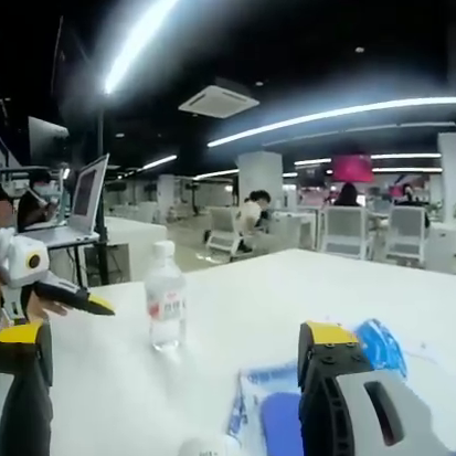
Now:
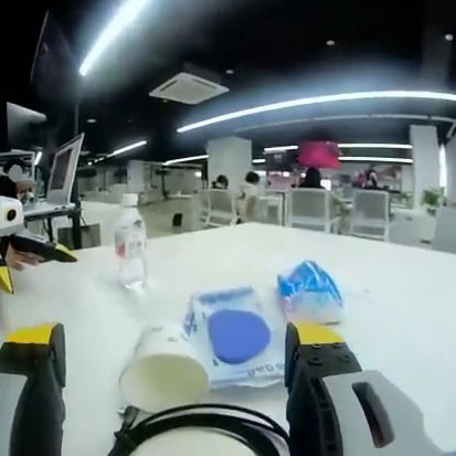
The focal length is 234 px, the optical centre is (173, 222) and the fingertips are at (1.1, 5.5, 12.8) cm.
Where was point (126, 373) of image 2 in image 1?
out of view
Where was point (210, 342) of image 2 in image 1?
[263, 439]
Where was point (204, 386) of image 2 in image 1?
out of view
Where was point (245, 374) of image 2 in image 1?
out of view
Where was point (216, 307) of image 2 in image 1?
[270, 388]
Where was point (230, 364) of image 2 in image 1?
out of view
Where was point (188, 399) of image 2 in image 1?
out of view
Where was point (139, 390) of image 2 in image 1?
out of view
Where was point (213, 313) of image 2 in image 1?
[266, 396]
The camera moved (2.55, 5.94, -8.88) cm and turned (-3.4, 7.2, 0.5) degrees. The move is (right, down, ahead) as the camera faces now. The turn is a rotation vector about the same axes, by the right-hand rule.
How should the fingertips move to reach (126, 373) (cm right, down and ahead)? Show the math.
Match in image 1: out of view, so can't triangulate
Depth by eye: about 14.9 cm
Right of the camera: about -3.6 cm
Down from the camera: about 11.6 cm
Offset = (right, down, depth) - fingertips = (-3.6, 11.6, 14.9) - (1.1, 5.5, 12.8) = (-4.7, 6.1, 2.1) cm
Would the fingertips close on that exact spot? no
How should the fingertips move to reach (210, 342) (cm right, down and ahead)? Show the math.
Match in image 1: (263, 439)
Lens distortion: too large to triangulate
Depth by eye: about 24.9 cm
Right of the camera: about 4.3 cm
Down from the camera: about 14.3 cm
Offset = (right, down, depth) - fingertips = (4.3, 14.3, 24.9) - (1.1, 5.5, 12.8) = (3.2, 8.8, 12.1) cm
Would the fingertips close on that exact spot? no
